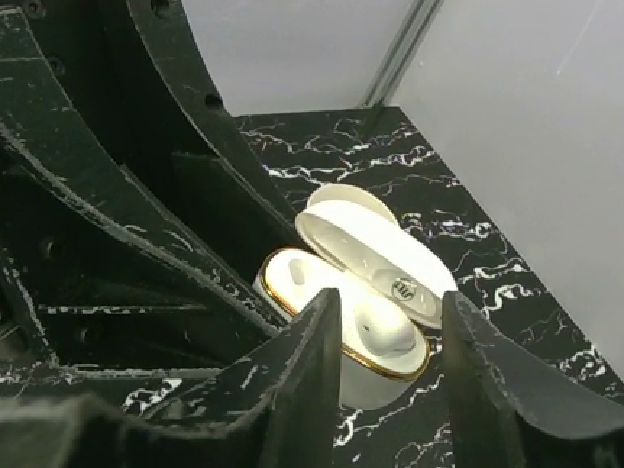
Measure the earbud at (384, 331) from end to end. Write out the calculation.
Physical span: about 1.5 cm
Opposite edges: (380, 297), (388, 353)
Span in pixels = sqrt((388 - 380)^2 + (353 - 297)^2) = 57 px
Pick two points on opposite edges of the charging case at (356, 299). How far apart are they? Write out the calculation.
Physical span: about 4.8 cm
Opposite edges: (301, 249), (426, 363)
Span in pixels = sqrt((426 - 301)^2 + (363 - 249)^2) = 169 px
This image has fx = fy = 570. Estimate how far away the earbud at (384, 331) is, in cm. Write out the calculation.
Distance = focal length * physical span / span in pixels = 570 * 1.5 / 57 = 15.0 cm
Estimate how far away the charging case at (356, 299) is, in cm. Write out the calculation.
Distance = focal length * physical span / span in pixels = 570 * 4.8 / 169 = 16.2 cm
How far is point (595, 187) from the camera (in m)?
0.74
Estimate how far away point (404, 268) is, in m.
0.16
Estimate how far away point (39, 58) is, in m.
0.14
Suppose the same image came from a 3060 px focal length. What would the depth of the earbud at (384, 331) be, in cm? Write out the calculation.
Distance = focal length * physical span / span in pixels = 3060 * 1.5 / 57 = 80.5 cm
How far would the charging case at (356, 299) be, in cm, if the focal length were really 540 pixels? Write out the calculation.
Distance = focal length * physical span / span in pixels = 540 * 4.8 / 169 = 15.3 cm
